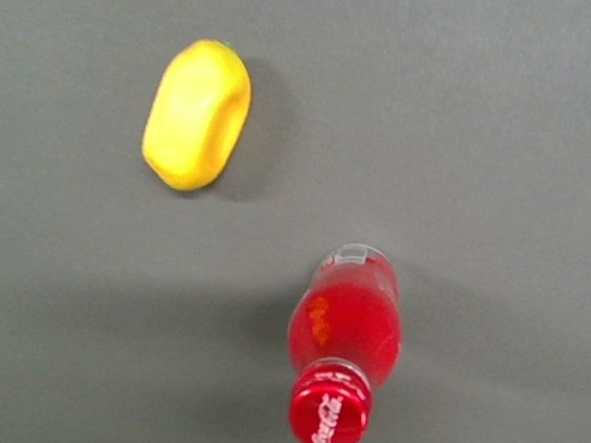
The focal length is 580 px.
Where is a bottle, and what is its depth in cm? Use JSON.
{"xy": [345, 322], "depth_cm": 23.0}
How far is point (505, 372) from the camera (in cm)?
37.3
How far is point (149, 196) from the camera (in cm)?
35.1
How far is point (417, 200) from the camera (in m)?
0.35
